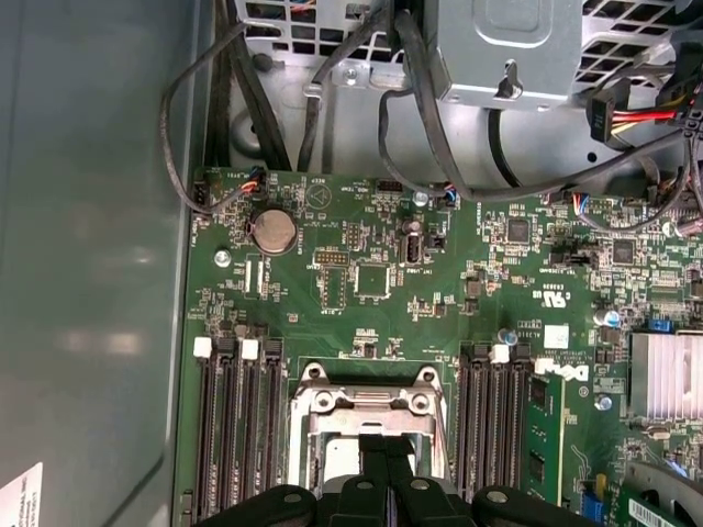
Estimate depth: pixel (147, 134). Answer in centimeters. 15.8 centimeters
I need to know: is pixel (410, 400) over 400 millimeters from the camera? No
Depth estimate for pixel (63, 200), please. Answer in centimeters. 10.6 centimeters
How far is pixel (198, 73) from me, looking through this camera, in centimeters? 20.5 centimeters
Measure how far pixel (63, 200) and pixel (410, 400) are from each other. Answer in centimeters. 16.2 centimeters
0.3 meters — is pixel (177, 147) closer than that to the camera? Yes
